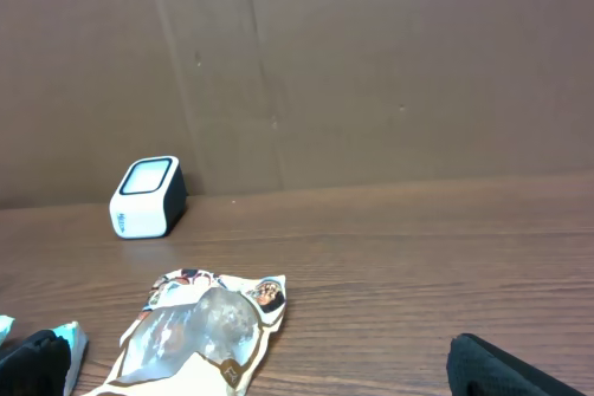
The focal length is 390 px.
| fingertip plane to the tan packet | 17.5 cm |
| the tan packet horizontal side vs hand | left |
